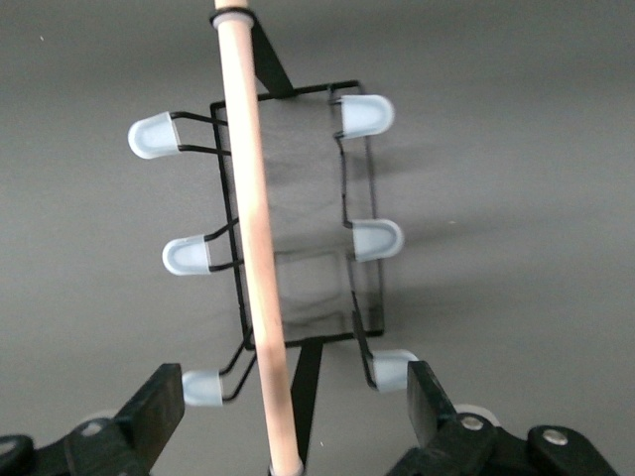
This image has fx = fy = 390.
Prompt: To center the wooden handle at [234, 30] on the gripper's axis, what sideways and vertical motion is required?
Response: The offset is 26 millimeters left and 151 millimeters up.

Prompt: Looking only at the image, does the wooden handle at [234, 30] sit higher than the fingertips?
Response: Yes.

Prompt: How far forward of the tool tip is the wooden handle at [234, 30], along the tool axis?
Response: That'd be 10 millimeters.

